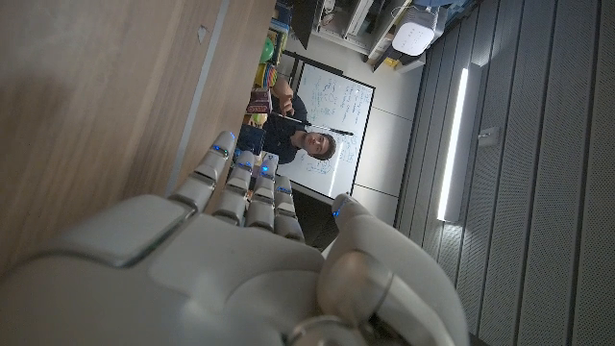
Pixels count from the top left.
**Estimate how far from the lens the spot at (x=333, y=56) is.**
Roughly 8.0 ft.

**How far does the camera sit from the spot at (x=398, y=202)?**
Looks like 7.8 ft.

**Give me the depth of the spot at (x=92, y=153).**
0.4 ft, roughly.

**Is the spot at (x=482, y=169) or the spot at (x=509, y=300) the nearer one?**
The spot at (x=509, y=300) is nearer.

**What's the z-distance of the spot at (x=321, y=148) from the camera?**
It's 5.1 ft away.

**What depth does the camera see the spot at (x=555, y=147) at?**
Around 3.8 ft.

